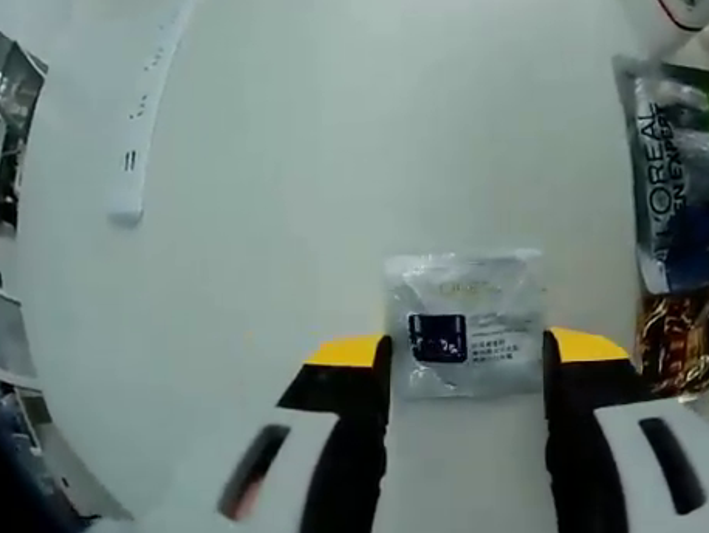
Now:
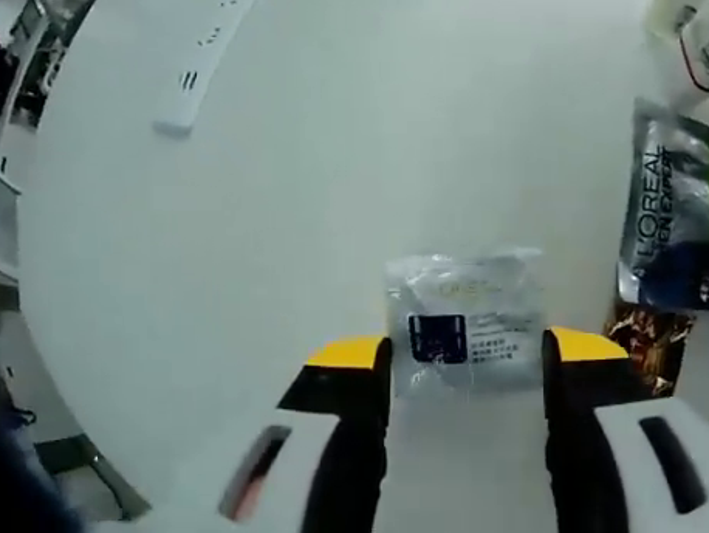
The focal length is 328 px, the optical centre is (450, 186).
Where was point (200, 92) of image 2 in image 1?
[142, 169]
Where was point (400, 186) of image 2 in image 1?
[365, 228]
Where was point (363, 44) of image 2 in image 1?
[289, 72]
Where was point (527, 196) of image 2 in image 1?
[515, 202]
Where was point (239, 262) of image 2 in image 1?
[223, 347]
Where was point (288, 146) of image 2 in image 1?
[236, 210]
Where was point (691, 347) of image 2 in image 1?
out of view
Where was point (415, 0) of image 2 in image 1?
[337, 7]
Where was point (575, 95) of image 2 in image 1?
[543, 69]
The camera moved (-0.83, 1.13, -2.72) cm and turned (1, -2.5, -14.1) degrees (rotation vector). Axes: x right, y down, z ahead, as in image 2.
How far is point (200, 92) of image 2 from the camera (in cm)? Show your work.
Match in image 1: (142, 169)
Lens distortion: too large to triangulate
Depth ≈ 18.0 cm
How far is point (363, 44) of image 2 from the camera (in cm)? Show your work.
Match in image 1: (289, 72)
Lens distortion: too large to triangulate
Depth ≈ 18.1 cm
